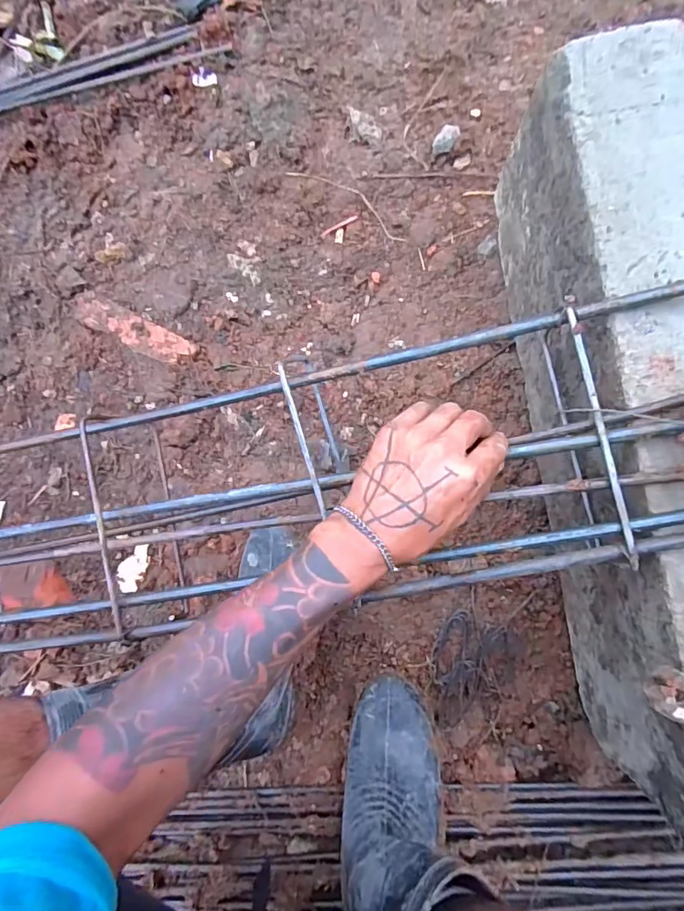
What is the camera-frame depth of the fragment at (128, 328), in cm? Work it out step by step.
Edge pixels: (76, 297), (193, 357)
Actual span across the line of sight ~ 16.6 cm
Span in the image = sqrt((193 - 76)**2 + (357 - 297)**2) = 131 px
Focal length ~ 480 px
Distance = focal length * actual span / span in the image = 480 * 16.6 / 131 = 60.8 cm
